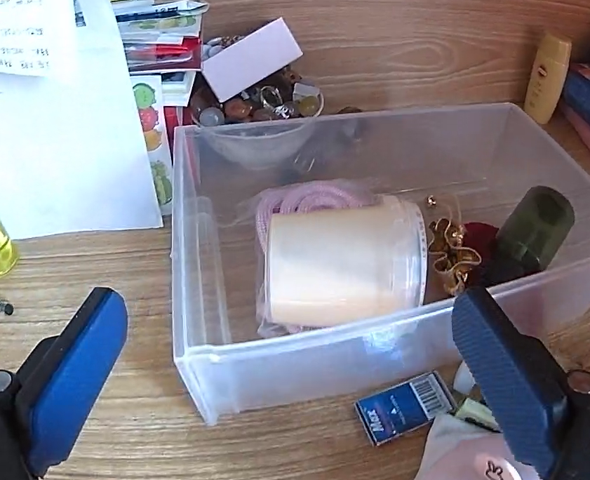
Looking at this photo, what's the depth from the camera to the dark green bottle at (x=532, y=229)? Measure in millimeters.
I'd estimate 238mm.
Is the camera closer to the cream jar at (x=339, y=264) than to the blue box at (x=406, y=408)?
Yes.
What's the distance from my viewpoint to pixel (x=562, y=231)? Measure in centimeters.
The camera is 23.8cm from pixel (x=562, y=231).
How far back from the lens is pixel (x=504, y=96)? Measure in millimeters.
It's roughly 440mm from the lens.
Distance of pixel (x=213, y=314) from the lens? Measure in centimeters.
24.8cm.
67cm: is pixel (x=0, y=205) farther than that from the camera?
No.
